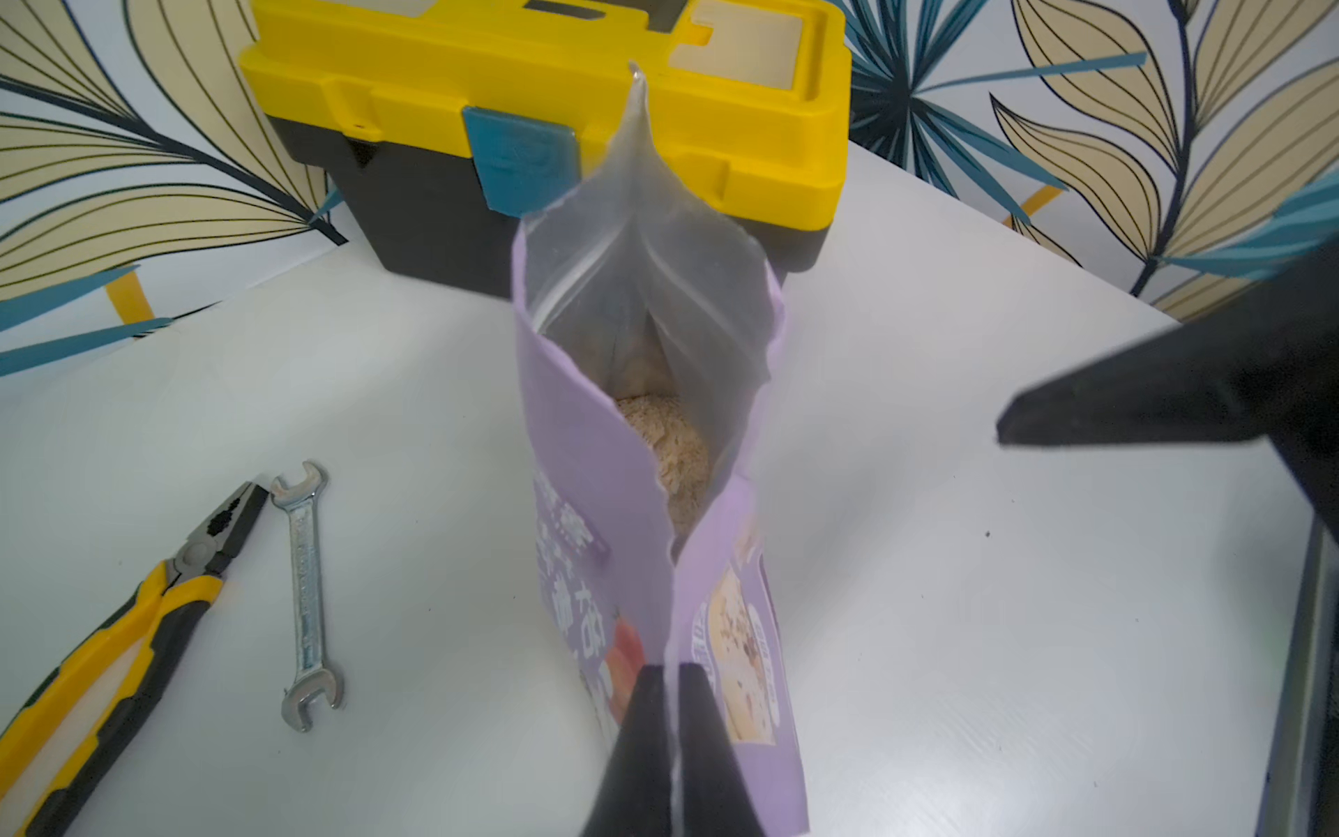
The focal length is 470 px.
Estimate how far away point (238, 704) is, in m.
0.24
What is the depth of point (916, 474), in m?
0.34
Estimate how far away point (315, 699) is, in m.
0.25
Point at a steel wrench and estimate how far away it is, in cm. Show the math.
Pixel: (309, 593)
Endpoints: (301, 481), (312, 701)
Apparent span = √((312 − 301)² + (701 − 481)²) = 220 px
Actual span ≈ 12.4 cm
Depth = focal length × actual span ÷ apparent span = 470 × 12.4 ÷ 220 = 26.5 cm
